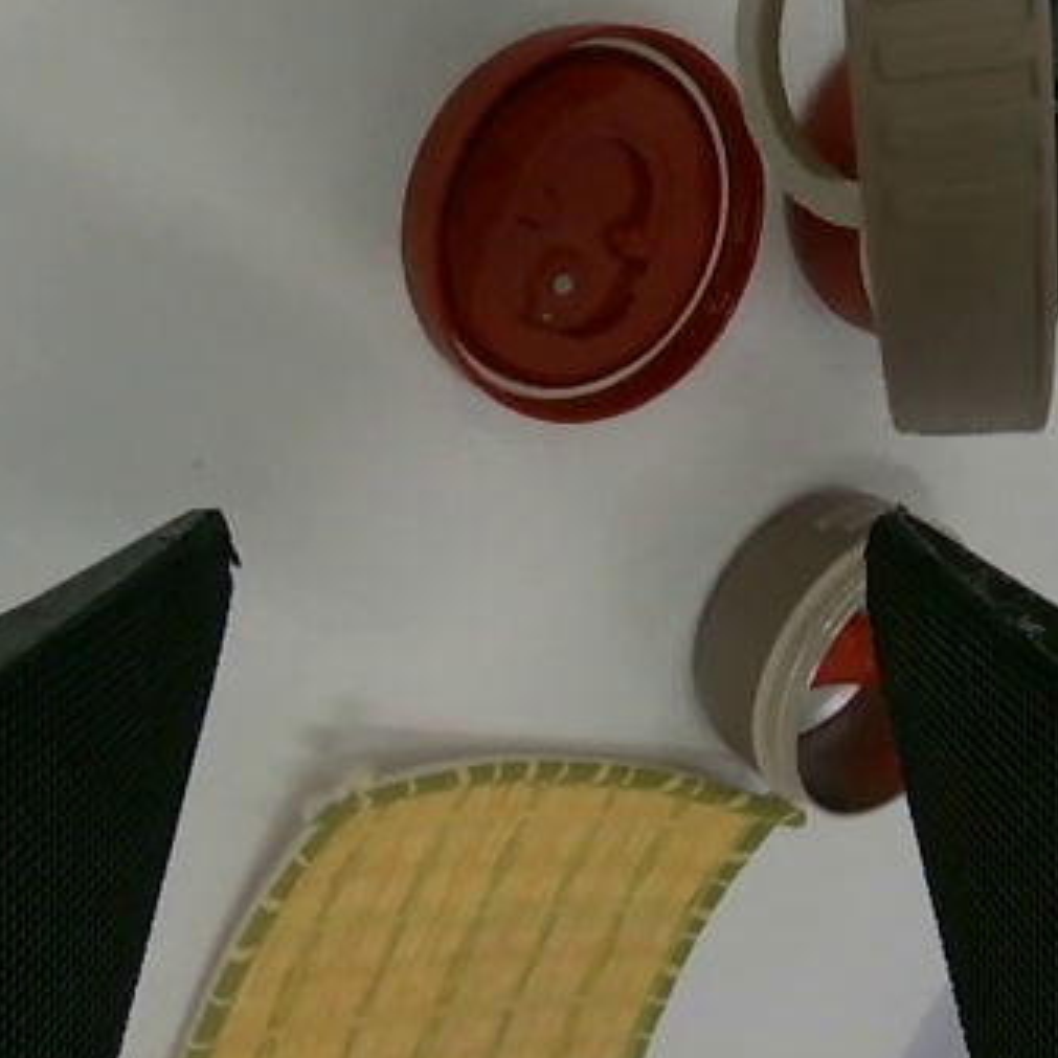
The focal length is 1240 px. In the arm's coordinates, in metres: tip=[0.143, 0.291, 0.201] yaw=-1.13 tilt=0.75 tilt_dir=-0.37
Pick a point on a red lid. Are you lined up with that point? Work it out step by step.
Red lid: at (585, 189)
Spot straight below the gripper: (96, 210)
Gap right in the picture ≈ 0.136 m
Gap up in the picture ≈ -0.010 m
Picture right, in the arm's axes = (cos(yaw), sin(yaw)) = (cos(-1.13), sin(-1.13)) = (0.427, -0.904)
Picture up, in the arm's axes = (-sin(yaw), cos(yaw)) = (0.904, 0.427)
Move = gap right * picture right + gap up * picture up = 0.136 * (0.427, -0.904) + (-0.010) * (0.904, 0.427) = (0.049, -0.127) m
New position = tip + move = (0.143, 0.291) + (0.049, -0.127) = (0.192, 0.164) m
Length of the move = sqrt(0.049^2 + (-0.127)^2) = 0.136 m
Lined up (within 0.02 m)? 0.136 >= 0.02, so no
